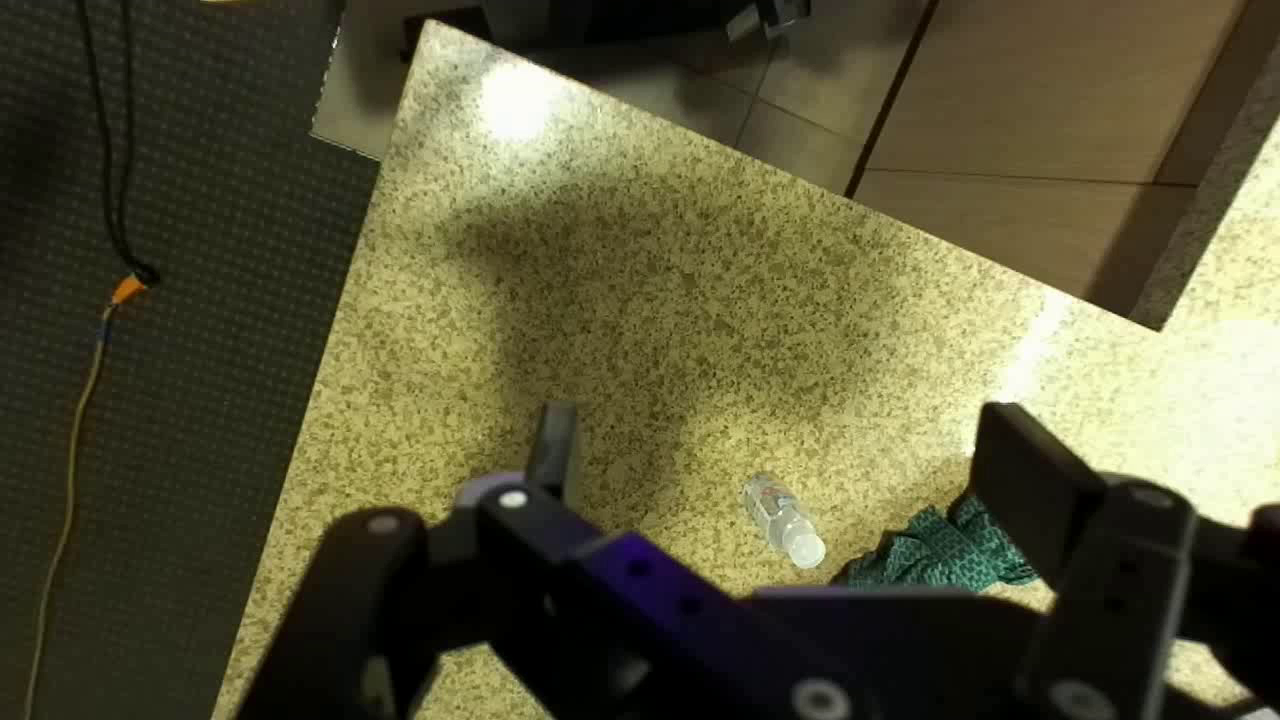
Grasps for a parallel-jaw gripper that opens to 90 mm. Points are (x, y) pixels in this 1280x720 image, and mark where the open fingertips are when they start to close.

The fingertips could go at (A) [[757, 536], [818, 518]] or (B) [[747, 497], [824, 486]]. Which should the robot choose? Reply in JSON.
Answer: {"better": "A", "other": "misses"}

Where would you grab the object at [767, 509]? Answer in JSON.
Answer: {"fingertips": [[757, 551], [818, 509]]}

